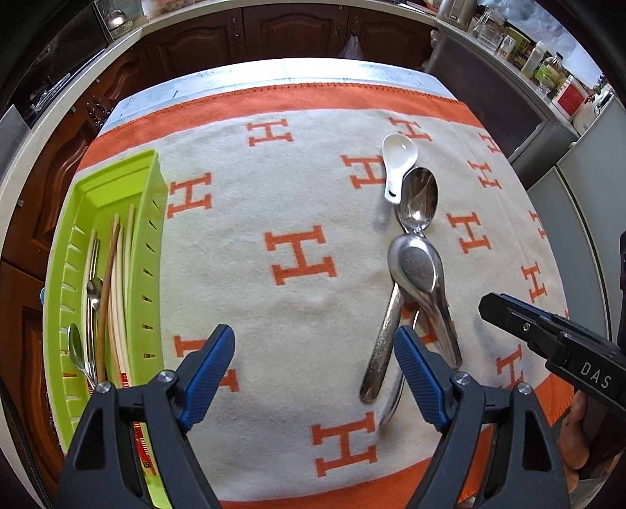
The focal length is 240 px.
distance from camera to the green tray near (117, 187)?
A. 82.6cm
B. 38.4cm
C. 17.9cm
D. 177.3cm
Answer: C
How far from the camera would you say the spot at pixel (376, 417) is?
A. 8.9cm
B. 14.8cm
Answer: B
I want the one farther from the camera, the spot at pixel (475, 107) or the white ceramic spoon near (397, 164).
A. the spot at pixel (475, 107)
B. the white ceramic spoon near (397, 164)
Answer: A
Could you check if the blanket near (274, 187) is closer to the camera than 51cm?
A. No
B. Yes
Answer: B
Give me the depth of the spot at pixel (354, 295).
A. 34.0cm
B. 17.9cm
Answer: B
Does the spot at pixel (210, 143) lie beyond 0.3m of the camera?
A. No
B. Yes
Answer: A
